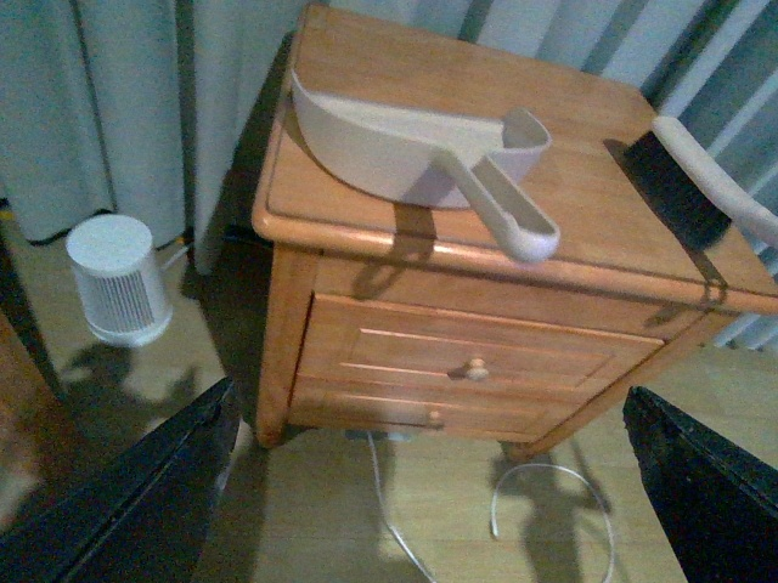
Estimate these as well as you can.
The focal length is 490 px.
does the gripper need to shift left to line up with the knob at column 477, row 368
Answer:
no
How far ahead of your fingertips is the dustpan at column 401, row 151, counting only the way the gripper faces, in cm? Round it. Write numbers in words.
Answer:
twenty-seven centimetres
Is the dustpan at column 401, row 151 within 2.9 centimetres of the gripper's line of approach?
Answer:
yes
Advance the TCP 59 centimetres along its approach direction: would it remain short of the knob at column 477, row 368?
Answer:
no
